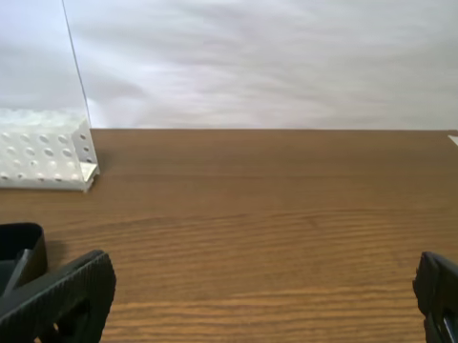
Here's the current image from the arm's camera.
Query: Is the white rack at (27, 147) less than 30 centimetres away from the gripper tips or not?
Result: No
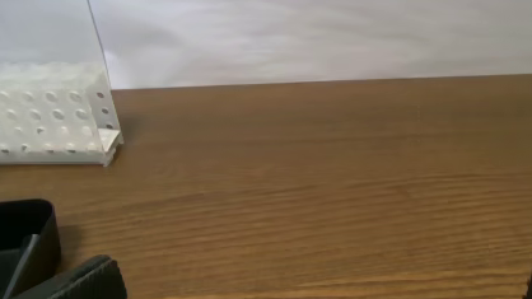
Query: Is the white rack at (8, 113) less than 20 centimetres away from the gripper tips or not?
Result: No
